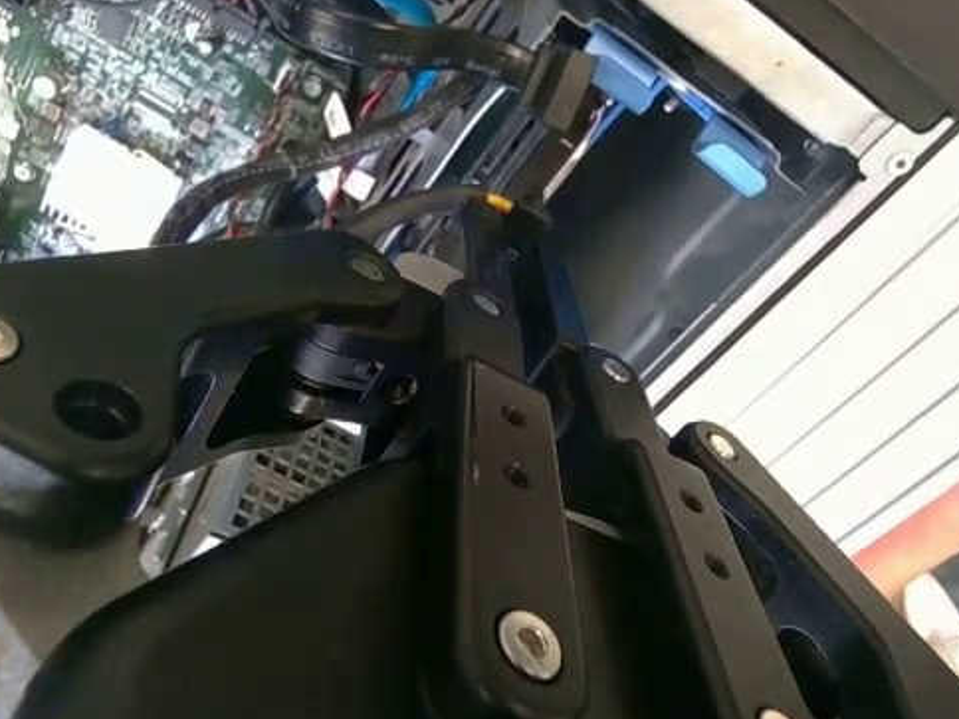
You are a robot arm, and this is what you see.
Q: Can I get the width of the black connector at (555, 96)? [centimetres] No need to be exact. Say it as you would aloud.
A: one centimetre
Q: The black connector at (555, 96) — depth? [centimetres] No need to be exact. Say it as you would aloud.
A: fourteen centimetres
